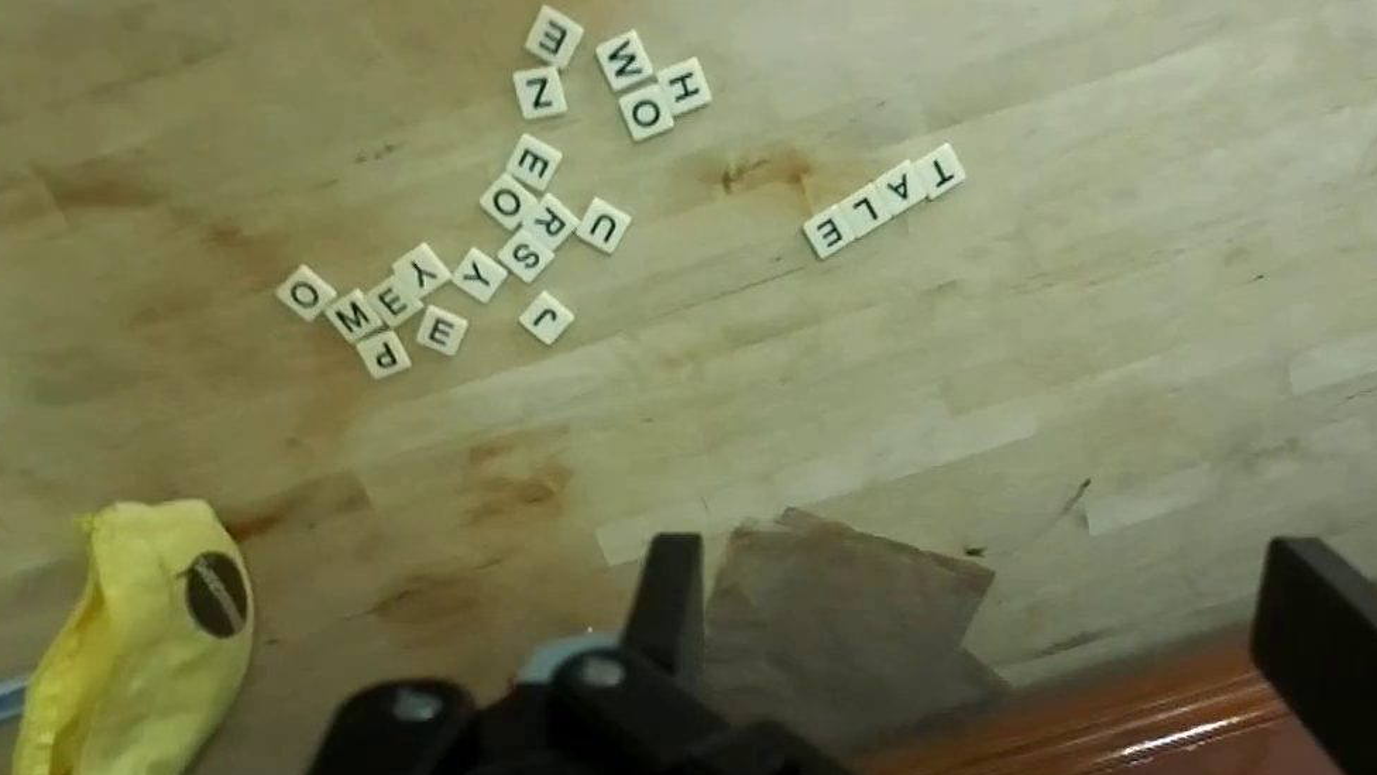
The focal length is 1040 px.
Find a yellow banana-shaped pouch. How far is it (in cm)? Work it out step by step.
Position in the image: (137, 674)
Opposite edges: (38, 662), (222, 721)
Size in pixels = √((222 − 38)² + (721 − 662)²) = 193 px
Real size ≈ 9.4 cm
Depth = focal length × real size / size in pixels = 1040 × 9.4 / 193 = 50.7 cm
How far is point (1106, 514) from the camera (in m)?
0.560
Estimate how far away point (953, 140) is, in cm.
46.4
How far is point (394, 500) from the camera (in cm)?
51.0
